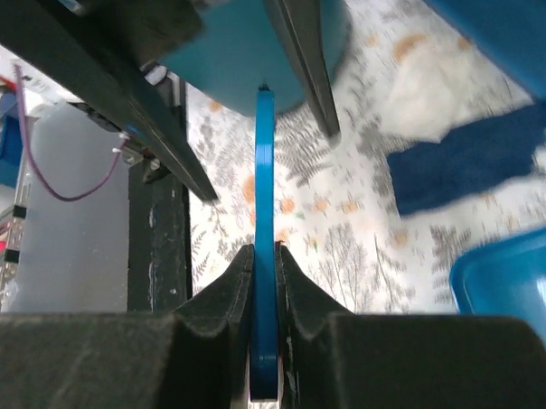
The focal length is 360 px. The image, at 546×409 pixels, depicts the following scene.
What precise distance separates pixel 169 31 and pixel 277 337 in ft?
0.456

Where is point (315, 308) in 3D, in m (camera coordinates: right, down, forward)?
(0.010, 0.025, 0.084)

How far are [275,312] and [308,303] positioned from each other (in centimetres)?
2.5

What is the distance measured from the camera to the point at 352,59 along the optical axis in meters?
0.430

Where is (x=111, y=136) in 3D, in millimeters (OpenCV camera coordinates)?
(-318, -133, 692)

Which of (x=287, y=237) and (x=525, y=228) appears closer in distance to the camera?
(x=525, y=228)

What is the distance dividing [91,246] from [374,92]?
526mm

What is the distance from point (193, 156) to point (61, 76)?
0.065 meters

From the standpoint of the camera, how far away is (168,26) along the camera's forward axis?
0.516ft

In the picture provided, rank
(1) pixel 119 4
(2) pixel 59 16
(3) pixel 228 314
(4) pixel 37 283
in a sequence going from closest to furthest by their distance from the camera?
(3) pixel 228 314 < (2) pixel 59 16 < (1) pixel 119 4 < (4) pixel 37 283

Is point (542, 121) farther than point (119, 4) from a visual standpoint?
Yes

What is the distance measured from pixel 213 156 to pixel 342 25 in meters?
0.239

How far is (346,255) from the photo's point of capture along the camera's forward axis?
36.2 cm

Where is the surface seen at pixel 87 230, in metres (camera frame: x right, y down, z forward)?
(-0.340, 0.048, 0.642)

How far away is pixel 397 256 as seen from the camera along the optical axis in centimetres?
33.4

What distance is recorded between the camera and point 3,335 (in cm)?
3.2

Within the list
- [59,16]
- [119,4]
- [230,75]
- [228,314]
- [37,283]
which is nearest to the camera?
[228,314]

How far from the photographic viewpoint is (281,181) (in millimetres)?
433

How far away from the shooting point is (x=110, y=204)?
24.56 inches

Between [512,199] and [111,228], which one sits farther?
[111,228]

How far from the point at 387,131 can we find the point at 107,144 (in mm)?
550

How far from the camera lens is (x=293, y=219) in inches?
16.07

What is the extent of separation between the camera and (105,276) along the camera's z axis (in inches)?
22.52
